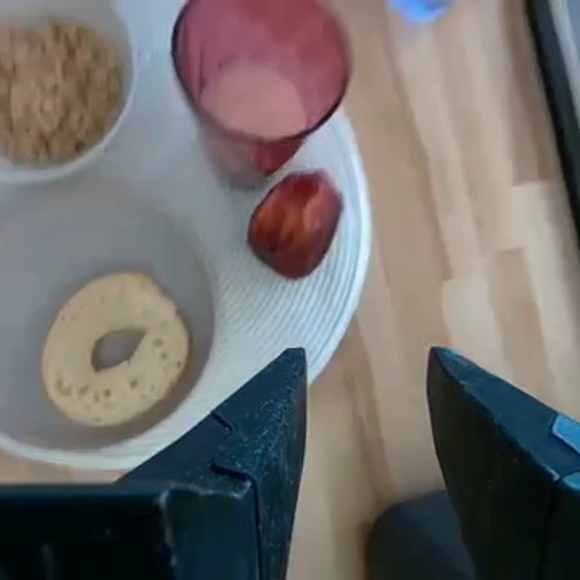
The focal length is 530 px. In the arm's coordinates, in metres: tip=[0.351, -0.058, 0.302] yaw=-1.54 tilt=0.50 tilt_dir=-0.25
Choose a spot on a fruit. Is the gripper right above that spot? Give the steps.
Fruit: at (294, 223)
Where the gripper would land: (281, 358)
Gap right in the image ≈ 0.003 m
Gap up in the image ≈ 0.091 m
Image right, in the arm's axes = (cos(yaw), sin(yaw)) = (cos(-1.54), sin(-1.54)) = (0.031, -1.000)
Image up, in the arm's axes = (-sin(yaw), cos(yaw)) = (1.000, 0.031)
Move = gap right × image right + gap up × image up = 0.003 × (0.031, -1.000) + 0.091 × (1.000, 0.031) = (0.091, 0.000) m
Goal = tip + move = (0.351, -0.058) + (0.091, 0.000) = (0.442, -0.058) m
Length of the move = √(0.091² + 0.000²) = 0.091 m
Lined up (within 0.02 m)? 0.091 ≥ 0.02, so no
